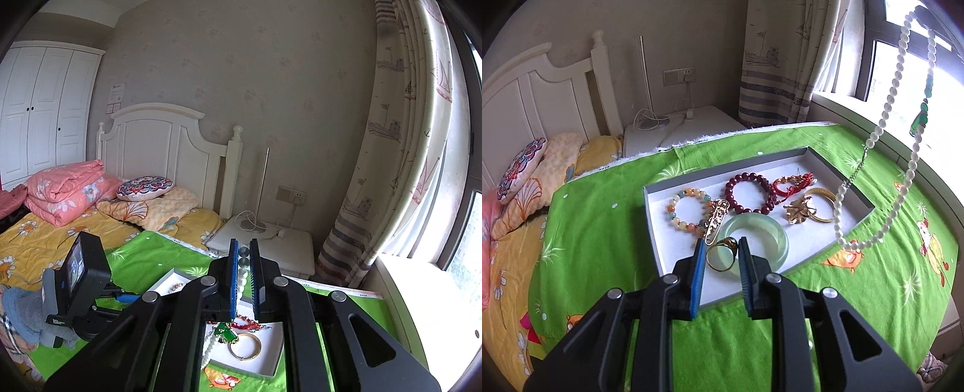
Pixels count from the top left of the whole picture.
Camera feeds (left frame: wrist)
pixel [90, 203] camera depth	89.5 cm
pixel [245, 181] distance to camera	114.3 cm
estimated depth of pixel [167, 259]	47.3 cm
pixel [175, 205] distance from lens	102.4 cm
